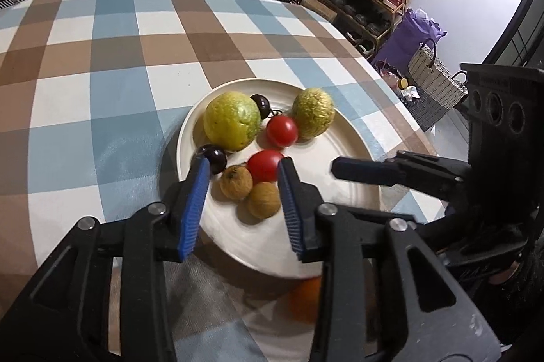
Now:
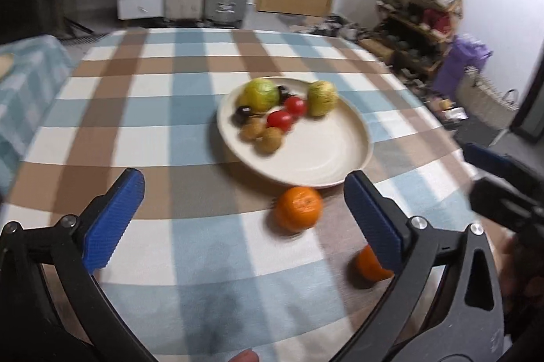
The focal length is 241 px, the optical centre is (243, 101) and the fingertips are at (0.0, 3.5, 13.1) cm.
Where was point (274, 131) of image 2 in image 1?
[269, 189]
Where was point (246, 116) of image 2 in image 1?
[220, 163]
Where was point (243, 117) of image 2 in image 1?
[215, 164]
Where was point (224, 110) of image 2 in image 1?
[179, 146]
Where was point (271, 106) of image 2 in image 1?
[252, 140]
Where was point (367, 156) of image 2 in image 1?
[379, 203]
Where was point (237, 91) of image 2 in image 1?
[199, 112]
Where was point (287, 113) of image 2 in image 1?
[278, 149]
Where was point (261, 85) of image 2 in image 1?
[238, 107]
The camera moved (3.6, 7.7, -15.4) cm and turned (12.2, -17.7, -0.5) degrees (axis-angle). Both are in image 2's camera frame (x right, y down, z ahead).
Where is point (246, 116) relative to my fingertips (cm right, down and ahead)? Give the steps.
Match in image 1: (220, 163)
Lens distortion: small
Corrected for the turn = (220, 163) rotated by (-12.2, 17.7, 0.5) degrees = (296, 224)
Parallax in y = 224 - 116 = 108 px
Pixels from centre = 224 - 101 = 123 px
Depth = (focal length * move down - pixels from centre * move ahead) / parallax = (241 * 7.7 - 123 * (-15.4)) / 108 = (1855.7 - (-1894.2)) / 108 = 3749.9 / 108 = 34.7 cm
Right of the camera = (x - centre x) * depth / focal length = (246 - 243) * 34.7 / 241 = 0.4 cm
Down from the camera = (y - centre y) * depth / focal length = (116 - 101) * 34.7 / 241 = 2.2 cm
Offset = (right, down, depth) - fingertips = (0.4, 2.2, 34.7) - (0.0, 3.5, 13.1) = (0.4, -1.3, 21.6) cm
Between the fingers? no
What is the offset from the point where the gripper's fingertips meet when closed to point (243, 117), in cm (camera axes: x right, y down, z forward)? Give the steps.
Match in image 1: (215, 164)
Lens distortion: small
Corrected for the turn = (215, 164) rotated by (-12.2, 17.7, 0.5) degrees = (290, 225)
Parallax in y = 225 - 117 = 108 px
Pixels from centre = 225 - 101 = 124 px
Depth = (focal length * move down - pixels from centre * move ahead) / parallax = (241 * 7.7 - 124 * (-15.4)) / 108 = (1855.7 - (-1909.6)) / 108 = 3765.3 / 108 = 34.9 cm
Right of the camera = (x - centre x) * depth / focal length = (243 - 243) * 34.9 / 241 = 0.0 cm
Down from the camera = (y - centre y) * depth / focal length = (117 - 101) * 34.9 / 241 = 2.3 cm
Offset = (right, down, depth) - fingertips = (0.0, 2.3, 34.9) - (0.0, 3.5, 13.1) = (0.0, -1.2, 21.8) cm
Between the fingers? no
